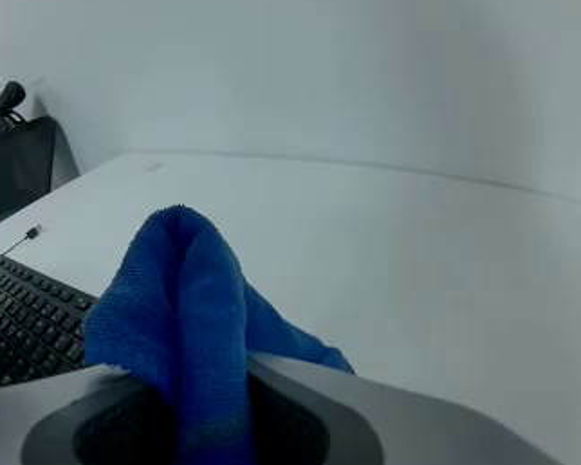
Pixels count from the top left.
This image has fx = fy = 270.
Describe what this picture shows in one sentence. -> A blue cloth is held in front of the camera over a white desk, with a black keyboard and a dark device off to the left.
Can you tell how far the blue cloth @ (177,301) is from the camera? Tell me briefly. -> 91 mm.
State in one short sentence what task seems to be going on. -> A gripper seems to be wiping a desk with a cloth.
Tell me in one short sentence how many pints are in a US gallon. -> There are 8 pints in a US gallon.
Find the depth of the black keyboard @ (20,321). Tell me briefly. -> About 181 mm.
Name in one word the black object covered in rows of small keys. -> Keyboard
